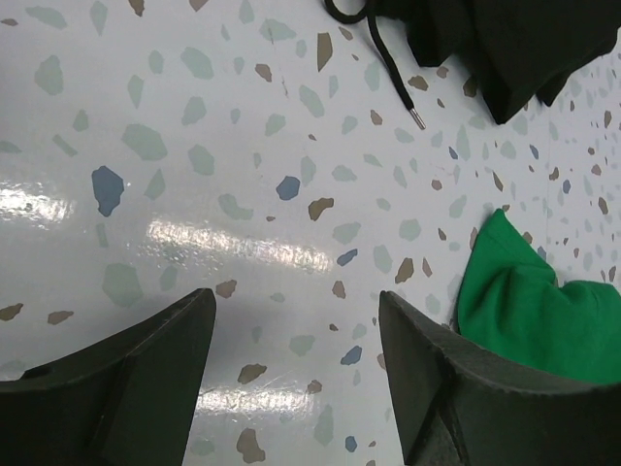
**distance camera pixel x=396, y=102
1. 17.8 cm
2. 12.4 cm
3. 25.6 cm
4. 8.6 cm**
3

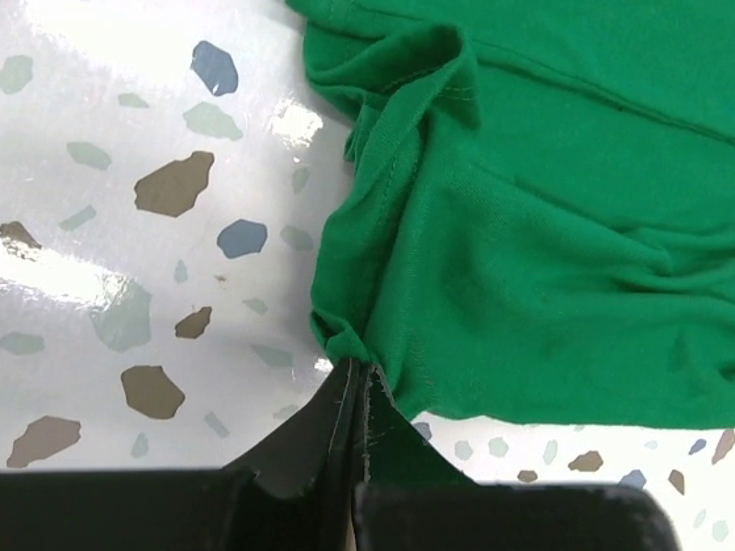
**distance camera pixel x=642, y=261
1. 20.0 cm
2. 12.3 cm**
1

